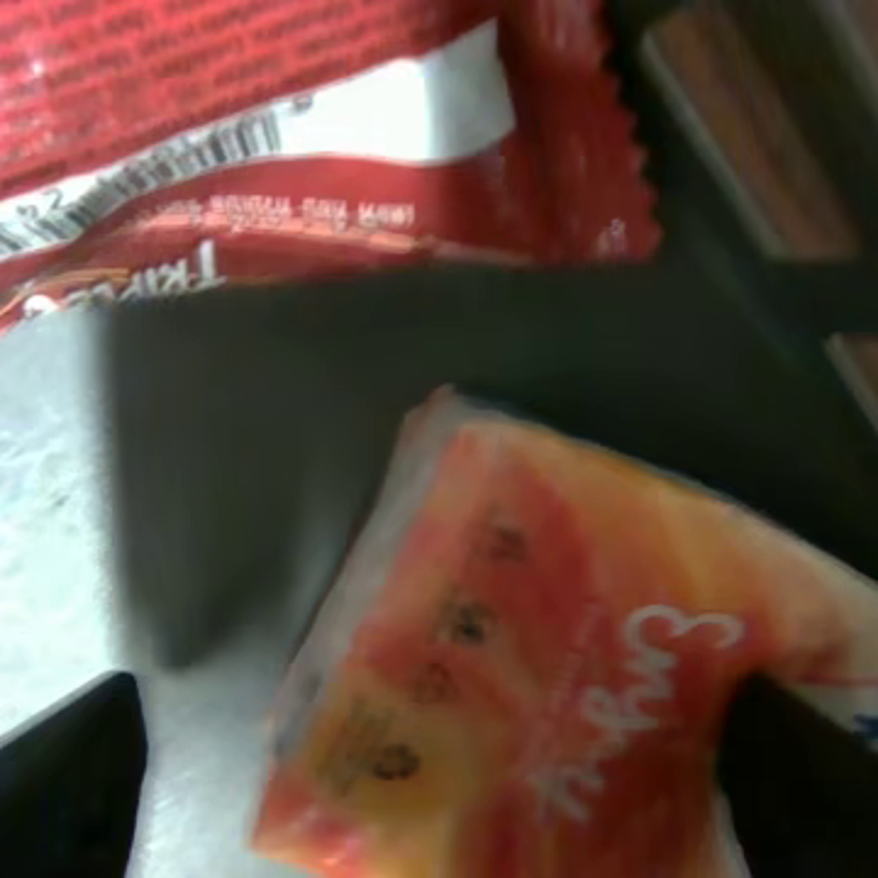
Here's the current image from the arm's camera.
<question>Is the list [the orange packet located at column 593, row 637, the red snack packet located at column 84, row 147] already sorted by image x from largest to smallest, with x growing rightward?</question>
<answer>yes</answer>
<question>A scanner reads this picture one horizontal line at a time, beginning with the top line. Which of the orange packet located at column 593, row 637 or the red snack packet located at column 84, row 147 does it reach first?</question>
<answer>the red snack packet</answer>
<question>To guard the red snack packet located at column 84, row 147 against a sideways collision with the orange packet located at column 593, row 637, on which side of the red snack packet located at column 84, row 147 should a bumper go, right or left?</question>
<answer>right</answer>
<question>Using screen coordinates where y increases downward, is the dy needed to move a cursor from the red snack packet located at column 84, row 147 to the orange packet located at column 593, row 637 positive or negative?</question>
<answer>positive</answer>
